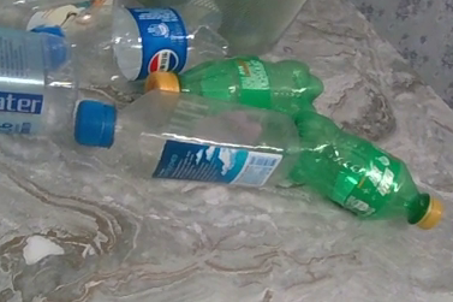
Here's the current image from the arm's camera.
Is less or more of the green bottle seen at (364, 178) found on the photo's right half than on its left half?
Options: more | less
more
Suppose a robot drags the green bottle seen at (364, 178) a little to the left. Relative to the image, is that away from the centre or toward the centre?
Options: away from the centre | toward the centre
toward the centre
